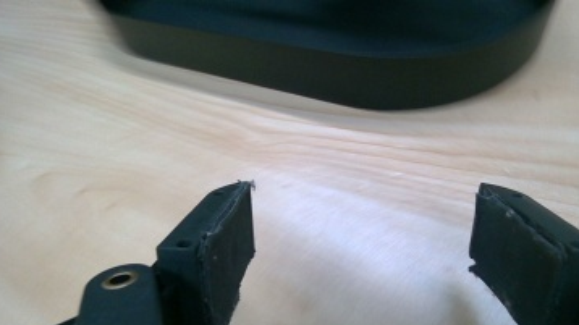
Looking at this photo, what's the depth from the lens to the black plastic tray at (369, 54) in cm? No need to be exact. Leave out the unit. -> 15
